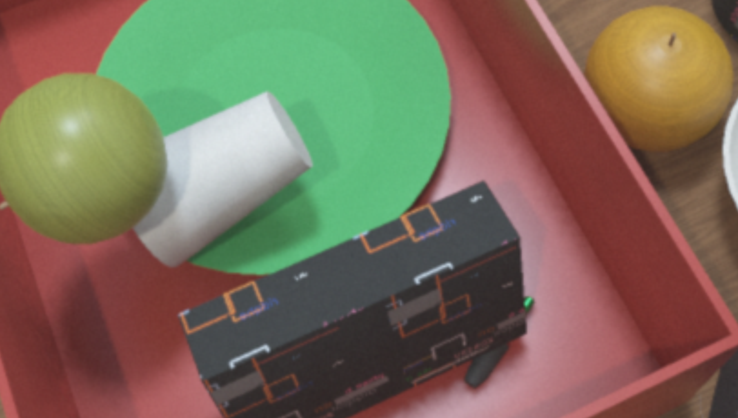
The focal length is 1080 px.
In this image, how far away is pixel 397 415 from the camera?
0.579 metres

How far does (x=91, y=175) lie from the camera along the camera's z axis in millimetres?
474

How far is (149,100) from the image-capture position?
0.649 meters

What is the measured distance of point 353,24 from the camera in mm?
661
